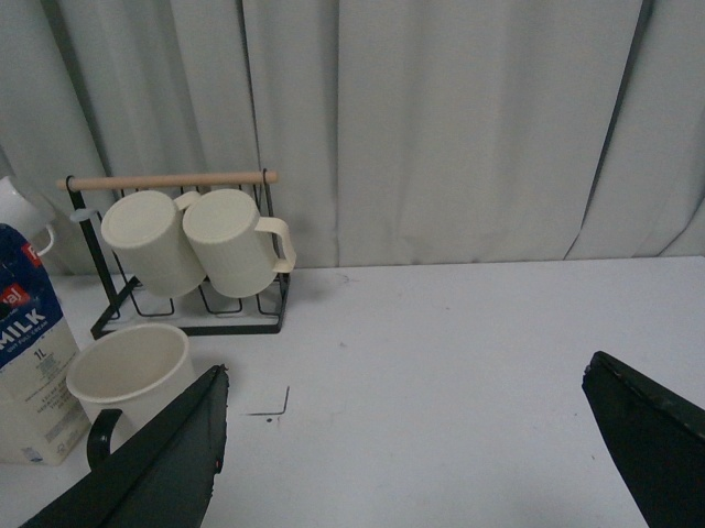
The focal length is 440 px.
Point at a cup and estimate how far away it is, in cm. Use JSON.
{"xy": [228, 235], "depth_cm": 42.5}
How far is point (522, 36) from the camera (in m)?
0.466
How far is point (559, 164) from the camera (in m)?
0.549
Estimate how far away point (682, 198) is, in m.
0.591
